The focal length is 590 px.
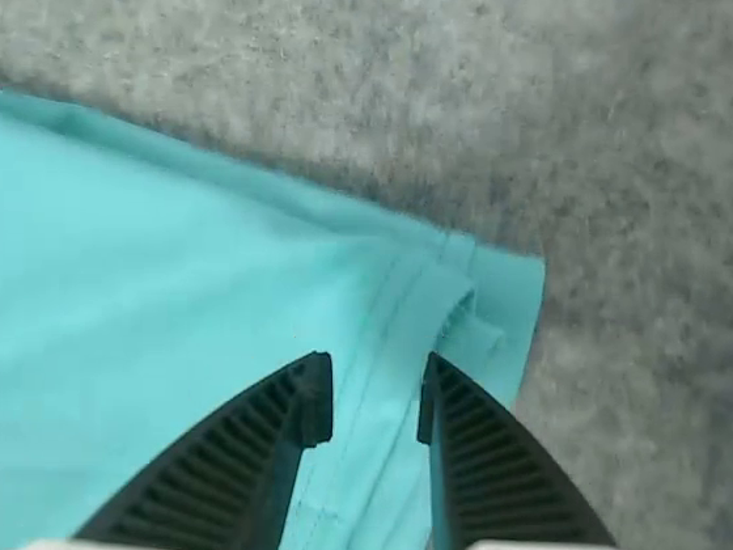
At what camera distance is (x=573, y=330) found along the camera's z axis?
6.78 inches

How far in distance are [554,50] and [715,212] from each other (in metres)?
0.07

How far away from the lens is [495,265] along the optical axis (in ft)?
0.55

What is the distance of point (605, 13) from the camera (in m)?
0.16

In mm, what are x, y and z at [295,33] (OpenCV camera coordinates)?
(-20, -67, 165)

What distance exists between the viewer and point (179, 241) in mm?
150

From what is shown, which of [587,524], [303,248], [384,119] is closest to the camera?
[587,524]

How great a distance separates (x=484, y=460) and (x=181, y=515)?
0.156 ft

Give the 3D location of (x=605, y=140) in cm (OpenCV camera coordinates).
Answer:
(6.7, -3.8, 16.6)

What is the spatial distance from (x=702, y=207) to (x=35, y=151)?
18.0 cm

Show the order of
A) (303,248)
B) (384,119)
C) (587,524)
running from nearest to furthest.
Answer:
(587,524), (303,248), (384,119)

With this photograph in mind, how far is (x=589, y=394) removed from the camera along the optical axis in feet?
0.57

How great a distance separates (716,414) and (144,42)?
0.20 meters

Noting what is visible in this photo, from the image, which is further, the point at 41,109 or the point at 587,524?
the point at 41,109

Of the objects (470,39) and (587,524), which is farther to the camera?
(470,39)

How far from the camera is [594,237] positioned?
0.554 feet

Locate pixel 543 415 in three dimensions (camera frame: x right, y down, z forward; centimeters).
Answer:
(5.3, 4.2, 17.5)

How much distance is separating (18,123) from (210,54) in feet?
0.17

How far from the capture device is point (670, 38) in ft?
0.53

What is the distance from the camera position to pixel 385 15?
0.16 metres

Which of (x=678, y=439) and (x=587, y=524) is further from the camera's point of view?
(x=678, y=439)

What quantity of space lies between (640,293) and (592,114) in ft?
0.17

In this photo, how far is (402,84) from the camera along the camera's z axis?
0.545 feet
